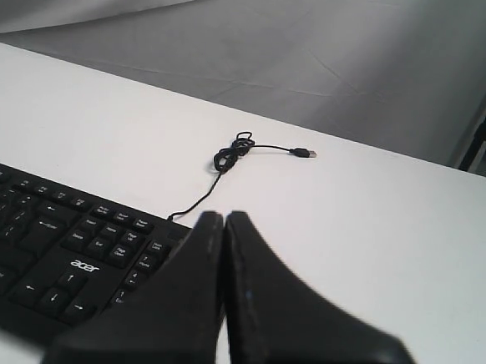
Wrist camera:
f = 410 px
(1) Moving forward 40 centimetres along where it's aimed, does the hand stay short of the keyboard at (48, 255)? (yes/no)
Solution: No.
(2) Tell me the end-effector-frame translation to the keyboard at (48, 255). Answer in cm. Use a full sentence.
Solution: Move 13.2 centimetres to the left, 11.8 centimetres down and 17.5 centimetres forward.
